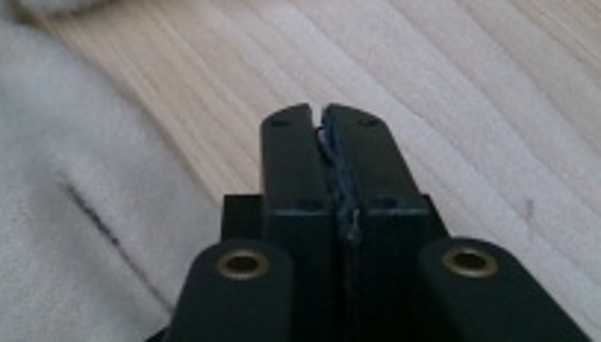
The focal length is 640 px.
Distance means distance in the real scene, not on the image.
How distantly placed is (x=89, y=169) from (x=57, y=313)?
0.031 meters

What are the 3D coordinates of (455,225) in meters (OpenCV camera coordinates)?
(0.036, 0.013, 0.155)

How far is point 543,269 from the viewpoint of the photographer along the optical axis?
0.153 meters

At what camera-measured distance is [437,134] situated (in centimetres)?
16.2

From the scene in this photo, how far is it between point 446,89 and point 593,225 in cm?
4.7

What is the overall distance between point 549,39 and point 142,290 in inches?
4.74

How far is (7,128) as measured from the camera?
0.137 meters

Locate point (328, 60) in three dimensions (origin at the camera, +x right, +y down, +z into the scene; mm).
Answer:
(7, -29, 168)

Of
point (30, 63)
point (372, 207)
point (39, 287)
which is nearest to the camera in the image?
point (372, 207)

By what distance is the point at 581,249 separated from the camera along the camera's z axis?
0.505 feet

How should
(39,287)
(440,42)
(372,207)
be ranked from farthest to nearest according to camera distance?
(440,42)
(39,287)
(372,207)

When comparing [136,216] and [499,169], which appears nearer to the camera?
[136,216]

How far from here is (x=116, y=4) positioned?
0.173 meters

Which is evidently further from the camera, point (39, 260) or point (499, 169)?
point (499, 169)

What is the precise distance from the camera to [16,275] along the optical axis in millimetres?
124

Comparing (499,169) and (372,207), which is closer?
(372,207)

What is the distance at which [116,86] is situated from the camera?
6.51 inches

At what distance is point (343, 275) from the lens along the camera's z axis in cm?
8.1

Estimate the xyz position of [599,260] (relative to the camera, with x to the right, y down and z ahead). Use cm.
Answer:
(6.8, 2.0, 15.3)

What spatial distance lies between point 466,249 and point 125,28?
0.127m

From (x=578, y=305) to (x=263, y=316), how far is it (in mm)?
111

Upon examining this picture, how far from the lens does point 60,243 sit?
0.425 ft
